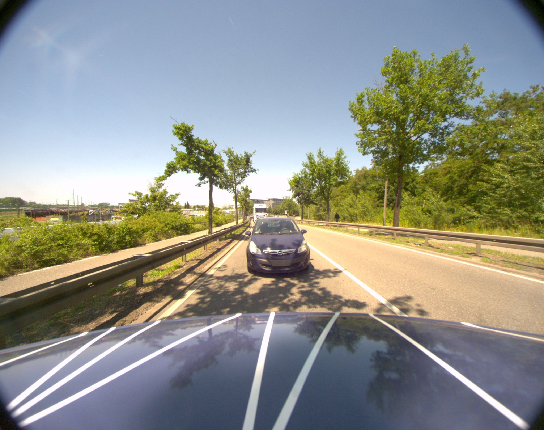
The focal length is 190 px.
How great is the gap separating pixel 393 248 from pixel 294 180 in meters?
27.4

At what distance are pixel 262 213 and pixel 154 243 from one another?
2789 cm

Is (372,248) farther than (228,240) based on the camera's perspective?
No

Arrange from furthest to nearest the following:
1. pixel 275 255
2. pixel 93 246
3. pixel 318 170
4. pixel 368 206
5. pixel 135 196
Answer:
pixel 368 206 > pixel 318 170 > pixel 135 196 > pixel 93 246 > pixel 275 255

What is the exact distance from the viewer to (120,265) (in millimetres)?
6225

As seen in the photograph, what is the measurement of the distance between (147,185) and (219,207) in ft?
76.5

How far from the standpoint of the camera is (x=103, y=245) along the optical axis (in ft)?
23.7

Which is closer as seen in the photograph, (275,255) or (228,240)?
(275,255)

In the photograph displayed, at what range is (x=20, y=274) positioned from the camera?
483 centimetres

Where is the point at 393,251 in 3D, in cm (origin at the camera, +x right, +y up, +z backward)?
(502, -145, -797)

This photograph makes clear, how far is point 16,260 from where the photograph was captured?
5.01 m

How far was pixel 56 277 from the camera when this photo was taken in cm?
497

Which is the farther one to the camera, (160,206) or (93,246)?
(160,206)

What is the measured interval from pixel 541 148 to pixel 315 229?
15.4 meters

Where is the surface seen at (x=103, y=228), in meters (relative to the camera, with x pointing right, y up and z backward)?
(-6.67, -0.47, -7.53)

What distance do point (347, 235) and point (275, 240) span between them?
33.5ft

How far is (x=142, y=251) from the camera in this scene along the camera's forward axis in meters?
8.36

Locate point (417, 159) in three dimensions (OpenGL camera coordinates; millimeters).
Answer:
(7514, 2986, -9926)

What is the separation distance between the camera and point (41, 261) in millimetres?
5336

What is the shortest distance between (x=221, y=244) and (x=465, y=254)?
34.7ft

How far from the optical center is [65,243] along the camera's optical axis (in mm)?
6271

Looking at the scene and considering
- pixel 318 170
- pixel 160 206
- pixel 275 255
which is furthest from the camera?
pixel 318 170

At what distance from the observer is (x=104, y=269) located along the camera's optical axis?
18.9 ft
